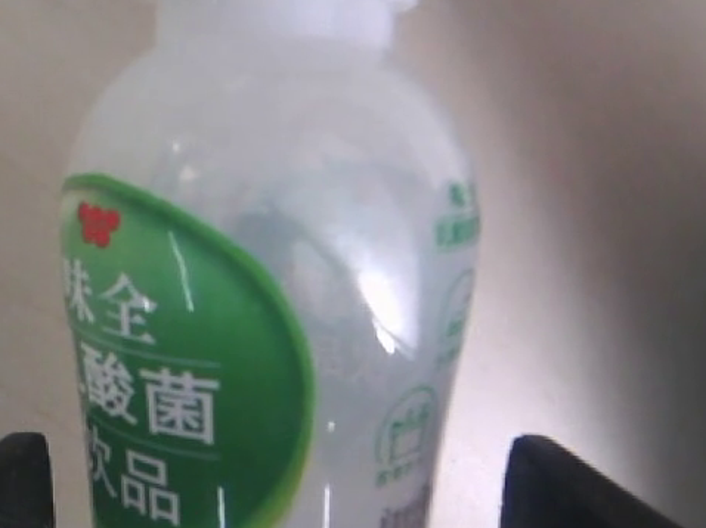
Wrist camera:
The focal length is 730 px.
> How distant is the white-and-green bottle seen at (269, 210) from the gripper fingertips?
~2.2 in
